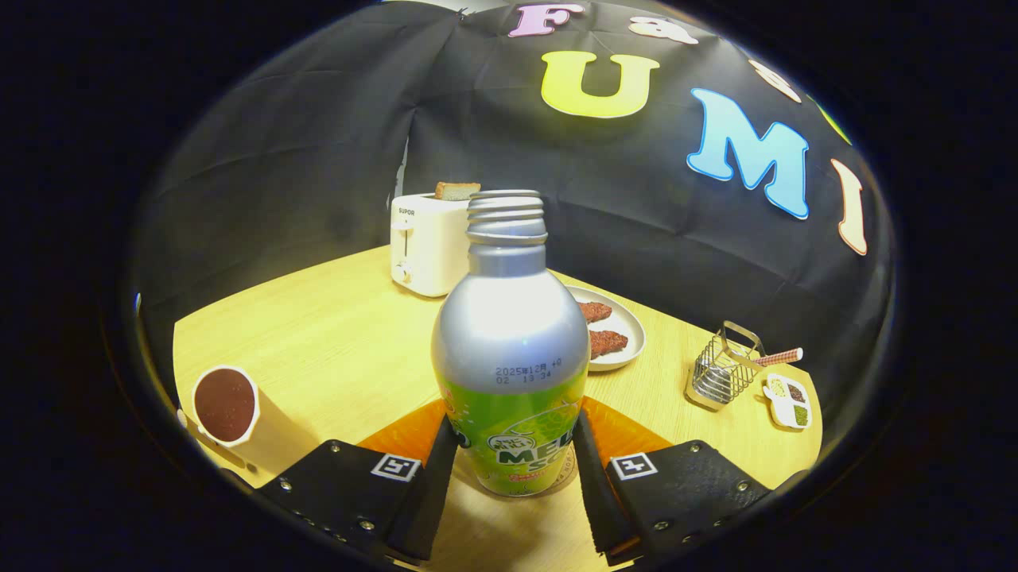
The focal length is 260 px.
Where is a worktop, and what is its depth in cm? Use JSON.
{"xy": [342, 349], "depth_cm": 28.6}
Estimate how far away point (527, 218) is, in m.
0.08
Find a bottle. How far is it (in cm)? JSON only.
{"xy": [509, 349], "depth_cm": 7.9}
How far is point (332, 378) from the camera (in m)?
0.24
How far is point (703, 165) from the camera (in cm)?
36.8
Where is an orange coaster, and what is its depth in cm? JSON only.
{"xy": [402, 434], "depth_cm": 9.5}
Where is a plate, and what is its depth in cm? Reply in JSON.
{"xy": [627, 334], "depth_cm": 37.7}
